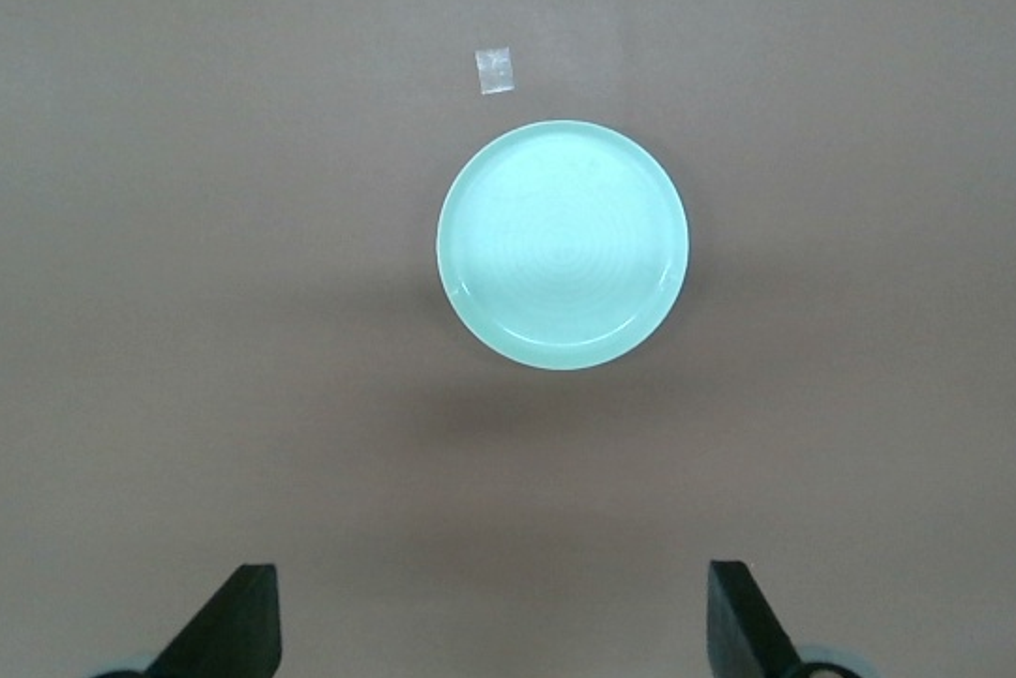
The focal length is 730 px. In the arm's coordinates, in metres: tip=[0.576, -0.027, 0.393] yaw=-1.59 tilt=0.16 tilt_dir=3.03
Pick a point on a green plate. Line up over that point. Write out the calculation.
Green plate: pixel (564, 246)
Going straight down, the gripper lands at: (532, 257)
Gap right in the picture ~ 0.024 m
Gap up in the picture ~ 0.007 m
Picture right, in the arm's axes = (cos(yaw), sin(yaw)) = (cos(-1.59), sin(-1.59)) = (-0.019, -1.000)
Picture up, in the arm's axes = (-sin(yaw), cos(yaw)) = (1.000, -0.019)
Move = gap right * picture right + gap up * picture up = 0.024 * (-0.019, -1.000) + 0.007 * (1.000, -0.019) = (0.007, -0.024) m
New position = tip + move = (0.576, -0.027) + (0.007, -0.024) = (0.583, -0.051) m
Distance to move = sqrt(0.007**2 + (-0.024)**2) = 0.025 m
Already lined up (within 0.02 m)? 0.025 >= 0.02, so no
